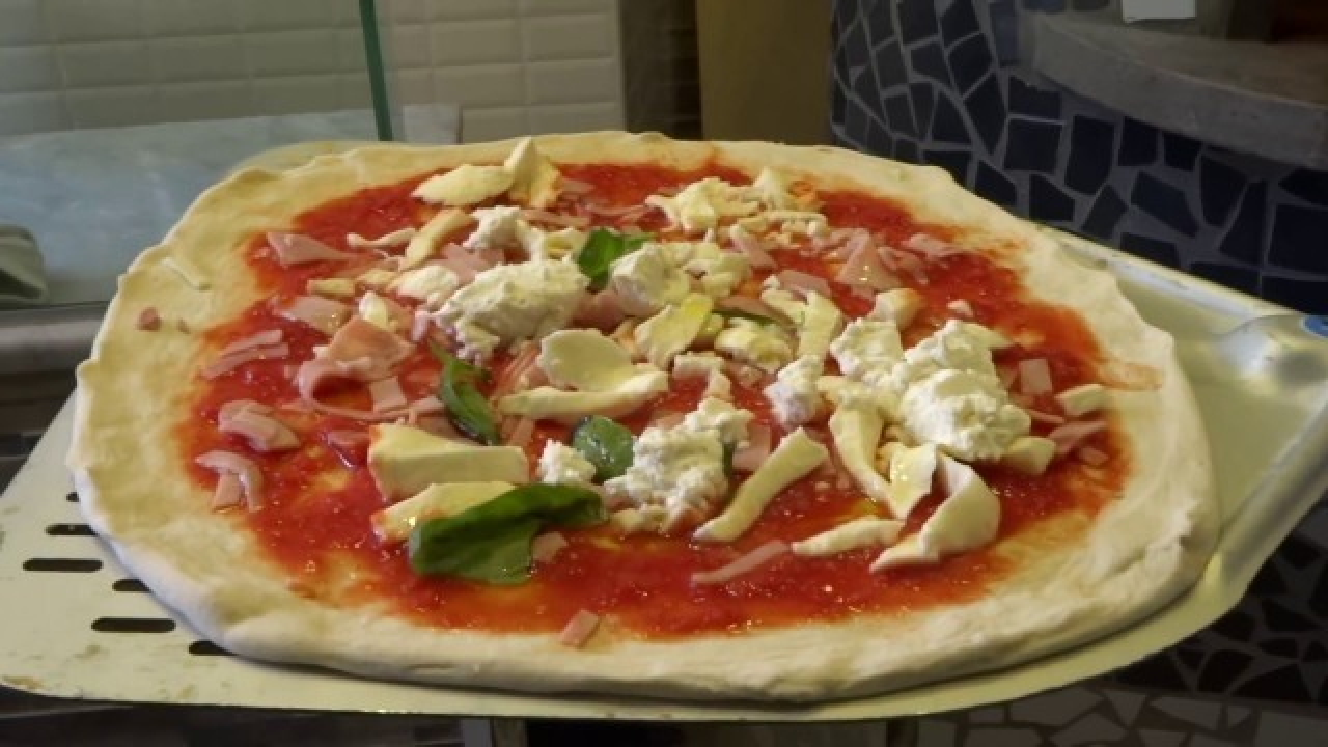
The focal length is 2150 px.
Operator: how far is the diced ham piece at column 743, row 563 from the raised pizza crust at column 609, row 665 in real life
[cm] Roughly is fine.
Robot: 6
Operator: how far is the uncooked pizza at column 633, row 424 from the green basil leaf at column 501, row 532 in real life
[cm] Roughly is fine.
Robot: 7
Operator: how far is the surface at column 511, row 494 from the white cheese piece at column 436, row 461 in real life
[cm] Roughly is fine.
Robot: 3
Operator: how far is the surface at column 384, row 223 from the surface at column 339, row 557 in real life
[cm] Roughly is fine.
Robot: 21
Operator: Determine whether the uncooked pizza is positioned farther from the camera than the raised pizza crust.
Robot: yes
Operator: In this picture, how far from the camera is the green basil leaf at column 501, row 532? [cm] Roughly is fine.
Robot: 58
